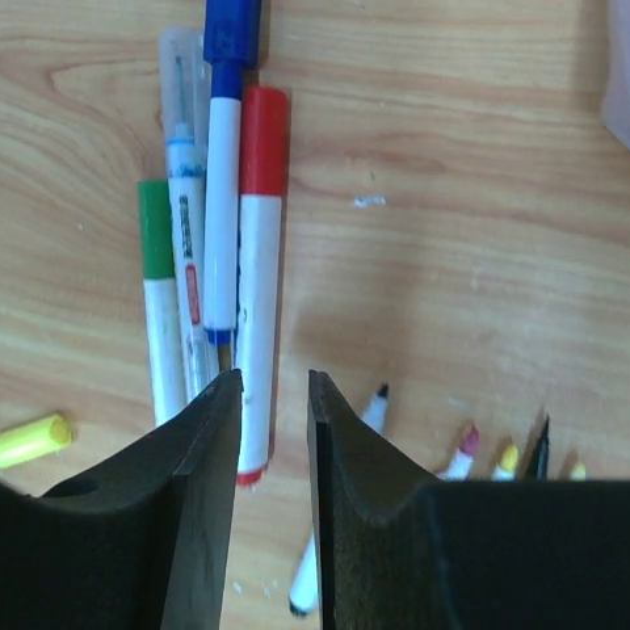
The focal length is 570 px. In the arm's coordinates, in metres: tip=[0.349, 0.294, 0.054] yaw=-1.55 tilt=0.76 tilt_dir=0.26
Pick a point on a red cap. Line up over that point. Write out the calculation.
Red cap: at (265, 112)
Going straight down, the gripper lands at: (301, 359)
Error right in the picture ~ -0.007 m
Error up in the picture ~ 0.073 m
Picture right, in the arm's axes = (cos(yaw), sin(yaw)) = (cos(-1.55), sin(-1.55)) = (0.021, -1.000)
Picture up, in the arm's axes = (-sin(yaw), cos(yaw)) = (1.000, 0.021)
Move = error right * picture right + error up * picture up = -0.007 * (0.021, -1.000) + 0.073 * (1.000, 0.021) = (0.073, 0.009) m
Target = tip + move = (0.349, 0.294) + (0.073, 0.009) = (0.422, 0.303) m
Length of the move = sqrt(0.073**2 + 0.009**2) = 0.074 m
Lined up before moving (within 0.02 m)? 0.074 >= 0.02, so no
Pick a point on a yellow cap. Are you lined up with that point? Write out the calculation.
Yellow cap: at (33, 440)
Going straight down, the gripper lands at: (301, 359)
Error right in the picture ~ -0.096 m
Error up in the picture ~ -0.033 m
Picture right, in the arm's axes = (cos(yaw), sin(yaw)) = (cos(-1.55), sin(-1.55)) = (0.021, -1.000)
Picture up, in the arm's axes = (-sin(yaw), cos(yaw)) = (1.000, 0.021)
Move = error right * picture right + error up * picture up = -0.096 * (0.021, -1.000) + (-0.033) * (1.000, 0.021) = (-0.035, 0.095) m
Target = tip + move = (0.349, 0.294) + (-0.035, 0.095) = (0.314, 0.389) m
Length of the move = sqrt((-0.035)**2 + 0.095**2) = 0.101 m
Lined up (within 0.02 m)? 0.101 >= 0.02, so no
